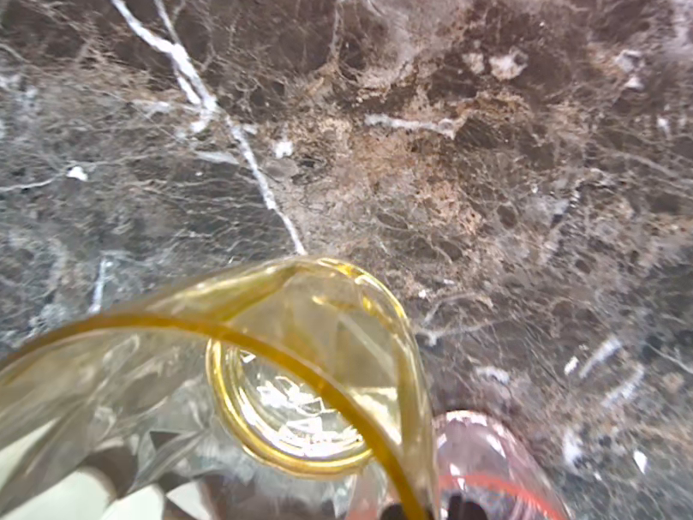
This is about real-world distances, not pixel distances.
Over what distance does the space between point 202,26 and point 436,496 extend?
0.782 feet

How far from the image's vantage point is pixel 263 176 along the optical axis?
0.906 feet

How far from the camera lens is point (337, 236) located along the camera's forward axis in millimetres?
271

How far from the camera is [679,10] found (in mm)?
232

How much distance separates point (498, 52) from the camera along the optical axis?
0.819ft

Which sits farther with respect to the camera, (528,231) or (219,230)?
(219,230)

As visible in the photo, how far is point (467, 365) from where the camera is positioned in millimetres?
264

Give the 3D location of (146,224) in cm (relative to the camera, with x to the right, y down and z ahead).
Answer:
(-9.3, -1.7, 28.9)

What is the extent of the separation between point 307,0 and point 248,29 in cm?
3.0

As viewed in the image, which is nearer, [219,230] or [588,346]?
[588,346]

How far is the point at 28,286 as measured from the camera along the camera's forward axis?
303mm

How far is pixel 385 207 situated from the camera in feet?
0.872

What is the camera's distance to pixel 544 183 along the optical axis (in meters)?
0.251

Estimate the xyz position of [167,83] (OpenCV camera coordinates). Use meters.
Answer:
(-0.083, -0.079, 0.281)

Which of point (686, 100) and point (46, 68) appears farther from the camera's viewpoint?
point (46, 68)

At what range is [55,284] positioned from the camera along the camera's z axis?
0.300 meters

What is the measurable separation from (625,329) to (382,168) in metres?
0.130

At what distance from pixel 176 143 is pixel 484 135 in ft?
0.477

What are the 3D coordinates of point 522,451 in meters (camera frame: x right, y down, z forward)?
(0.080, 0.079, 0.258)

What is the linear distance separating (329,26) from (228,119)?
6.3cm

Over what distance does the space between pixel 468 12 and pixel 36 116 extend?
8.32 inches
